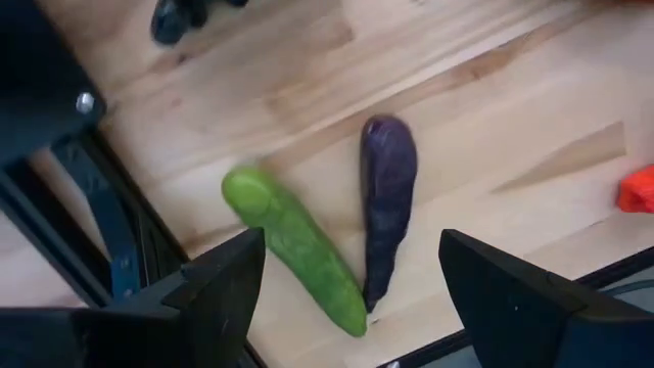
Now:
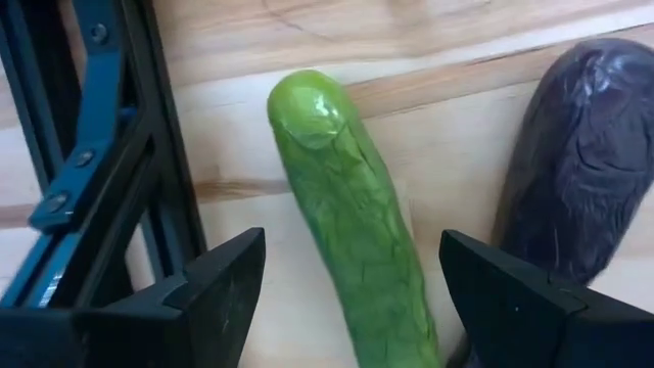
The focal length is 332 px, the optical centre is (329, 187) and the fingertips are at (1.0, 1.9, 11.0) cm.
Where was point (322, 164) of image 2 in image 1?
[266, 220]
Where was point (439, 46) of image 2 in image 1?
[305, 124]
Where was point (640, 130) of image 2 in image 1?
[402, 160]
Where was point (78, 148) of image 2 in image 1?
[115, 259]
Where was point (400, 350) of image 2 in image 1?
[335, 289]
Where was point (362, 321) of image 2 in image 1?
[311, 284]
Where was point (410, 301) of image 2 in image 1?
[332, 265]
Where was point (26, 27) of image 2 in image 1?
[10, 180]
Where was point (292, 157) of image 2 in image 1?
[249, 221]
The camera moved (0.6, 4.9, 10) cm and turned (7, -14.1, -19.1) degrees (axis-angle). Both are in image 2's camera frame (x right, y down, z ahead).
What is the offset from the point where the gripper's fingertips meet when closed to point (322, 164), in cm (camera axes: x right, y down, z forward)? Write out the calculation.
In image 1: (266, 220)
Lens distortion: small
Without the rotation = (266, 220) rotated by (-7, 14.1, 19.1) degrees = (333, 251)
Shift in y = 251 - 164 = 87 px
Pixels from centre = 251 - 187 = 64 px
Depth = (focal length × move down - pixels from centre × move ahead) / shift = (332 × 4.9 - 64 × 10) / 87 = (1626.8 - 640) / 87 = 986.8 / 87 = 11.3 cm
Right of the camera = (x - centre x) × depth / focal length = (322 - 329) × 11.3 / 332 = -0.2 cm
Down from the camera = (y - centre y) × depth / focal length = (164 - 187) × 11.3 / 332 = -0.8 cm
Offset = (right, down, depth) - fingertips = (-0.2, -0.8, 11.3) - (1.0, 1.9, 11.0) = (-1.2, -2.7, 0.3) cm
Between the fingers? no
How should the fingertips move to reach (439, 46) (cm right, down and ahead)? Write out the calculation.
In image 1: (305, 124)
Lens distortion: small
Without the rotation = (305, 124) rotated by (-7, 14.1, 19.1) degrees = (401, 173)
Shift in y = 173 - 46 = 127 px
Pixels from centre = 173 - 187 = -14 px
Depth = (focal length × move down - pixels from centre × move ahead) / shift = (332 × 4.9 - (-14) × 10) / 127 = (1626.8 - (-140)) / 127 = 1766.8 / 127 = 13.9 cm
Right of the camera = (x - centre x) × depth / focal length = (439 - 329) × 13.9 / 332 = 4.6 cm
Down from the camera = (y - centre y) × depth / focal length = (46 - 187) × 13.9 / 332 = -5.9 cm
Offset = (right, down, depth) - fingertips = (4.6, -5.9, 13.9) - (1.0, 1.9, 11.0) = (3.6, -7.8, 2.9) cm
Between the fingers? no
